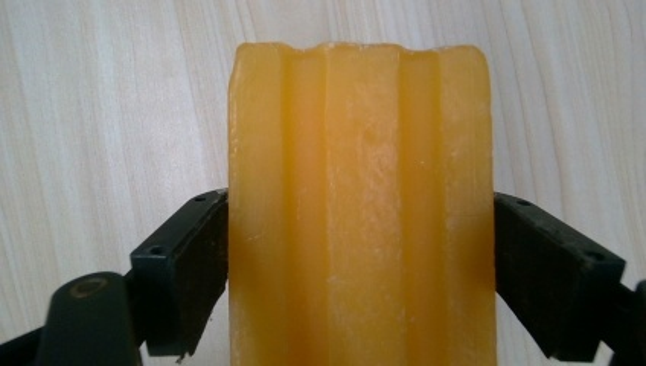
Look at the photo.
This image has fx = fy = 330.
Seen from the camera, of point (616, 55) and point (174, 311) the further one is point (616, 55).
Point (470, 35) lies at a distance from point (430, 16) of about 1 inch.
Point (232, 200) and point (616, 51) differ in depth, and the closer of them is point (232, 200).
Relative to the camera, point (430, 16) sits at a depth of 7 inches.
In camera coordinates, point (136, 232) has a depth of 7 inches.
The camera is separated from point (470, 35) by 7 inches.
